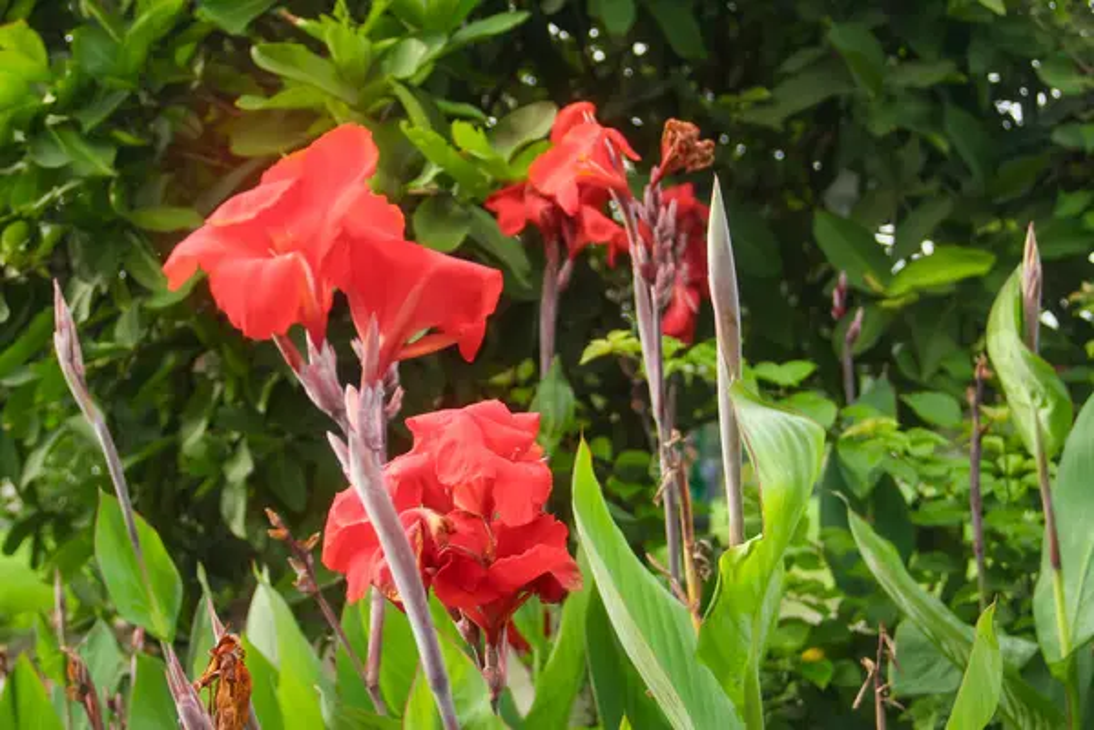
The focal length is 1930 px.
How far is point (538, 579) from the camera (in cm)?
119.2
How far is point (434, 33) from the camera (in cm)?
179.9
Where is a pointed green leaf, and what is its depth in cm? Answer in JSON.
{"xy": [764, 553], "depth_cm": 108.8}
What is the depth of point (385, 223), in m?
1.06
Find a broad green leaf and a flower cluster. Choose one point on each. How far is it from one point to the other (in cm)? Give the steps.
Broad green leaf: pixel (1027, 375), depth ≈ 143.3 cm
Flower cluster: pixel (336, 252), depth ≈ 104.0 cm
Difference in the image plane ≈ 47.6 cm
Depth difference = 143.3 − 104.0 = 39.3 cm
Distance = √(difference in the image plane² + depth difference²) = √(47.6² + 39.3²) = 61.7 cm
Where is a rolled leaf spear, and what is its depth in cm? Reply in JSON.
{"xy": [726, 354], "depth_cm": 109.1}
